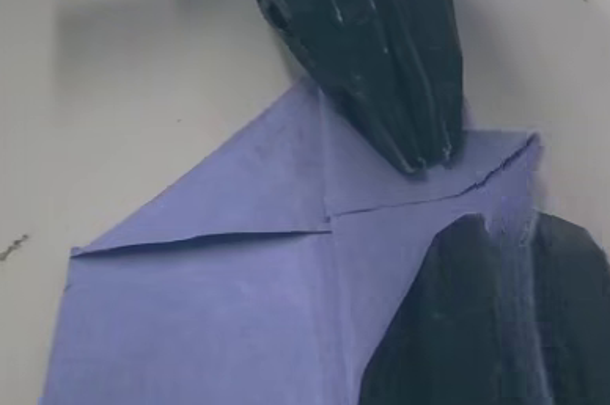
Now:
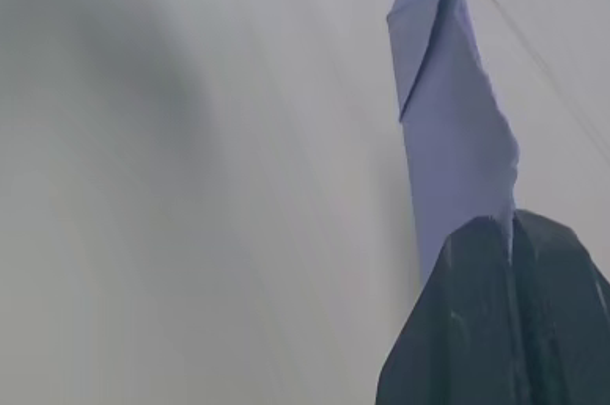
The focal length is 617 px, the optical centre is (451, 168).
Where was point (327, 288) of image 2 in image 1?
out of view
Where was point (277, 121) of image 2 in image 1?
out of view
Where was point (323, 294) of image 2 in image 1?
out of view
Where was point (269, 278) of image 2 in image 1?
out of view
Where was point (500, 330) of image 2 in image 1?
on the gripper
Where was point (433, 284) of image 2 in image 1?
on the gripper
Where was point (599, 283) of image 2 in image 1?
on the gripper
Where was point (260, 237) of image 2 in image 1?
out of view
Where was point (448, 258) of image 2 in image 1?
on the gripper
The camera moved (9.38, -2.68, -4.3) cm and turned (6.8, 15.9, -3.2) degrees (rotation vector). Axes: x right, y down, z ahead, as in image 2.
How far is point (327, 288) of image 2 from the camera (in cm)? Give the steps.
In image 1: out of view, so can't triangulate
Depth ≈ 20.0 cm
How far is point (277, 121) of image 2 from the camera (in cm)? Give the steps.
In image 1: out of view, so can't triangulate
Depth ≈ 24.7 cm
